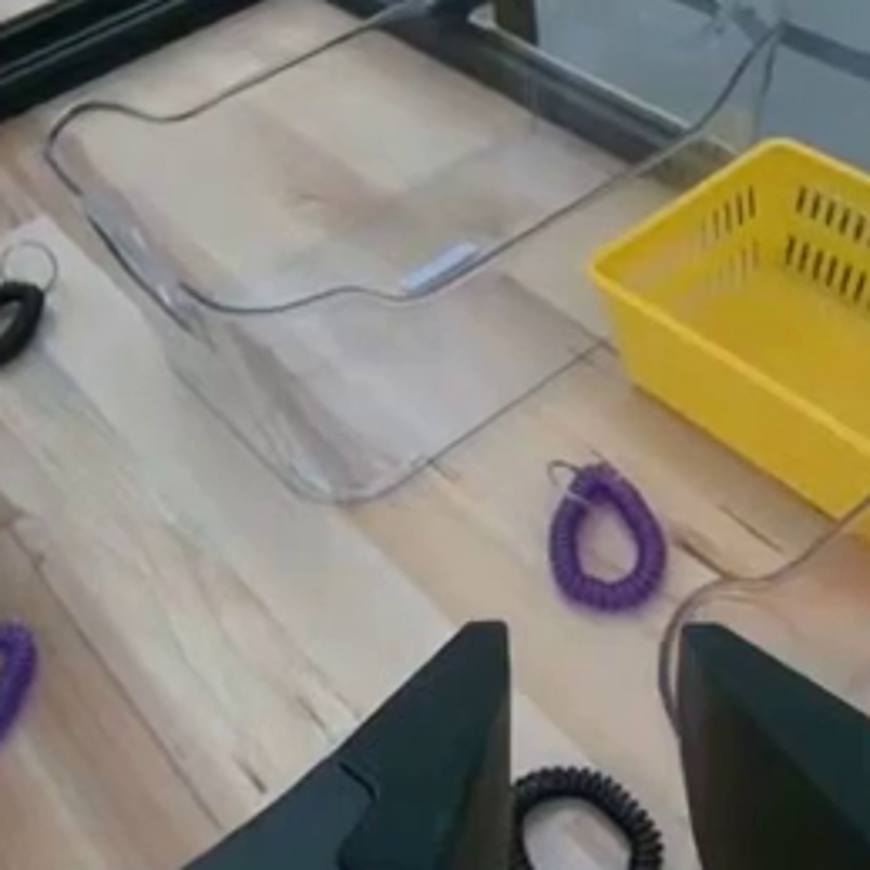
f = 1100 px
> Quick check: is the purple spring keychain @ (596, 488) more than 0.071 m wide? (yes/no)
No.
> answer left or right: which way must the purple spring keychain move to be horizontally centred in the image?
Left.
